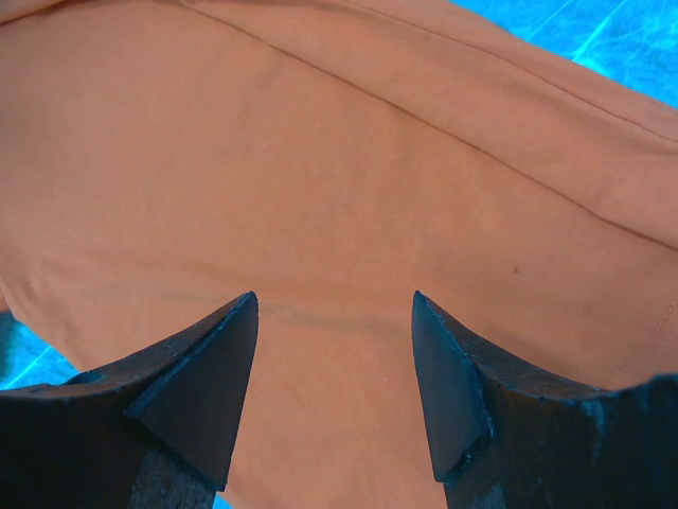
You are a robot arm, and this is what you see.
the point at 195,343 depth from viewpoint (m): 0.097
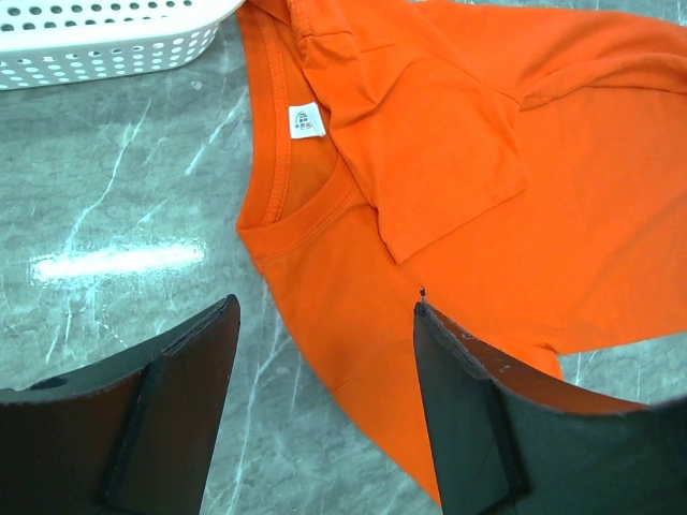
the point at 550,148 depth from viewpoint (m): 0.391
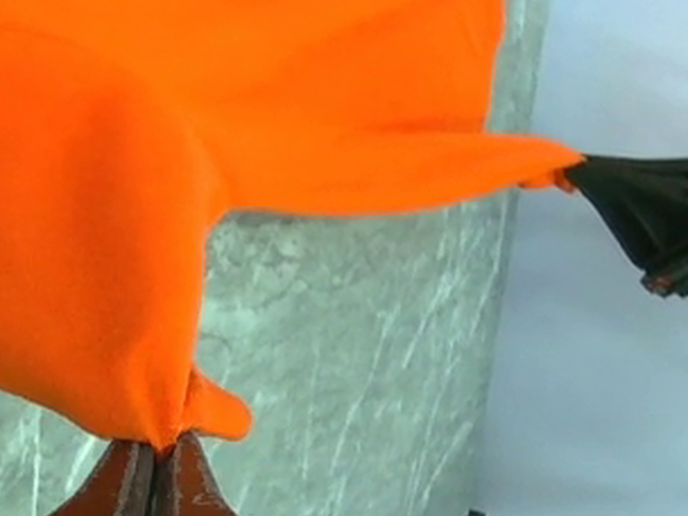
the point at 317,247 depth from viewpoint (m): 0.480
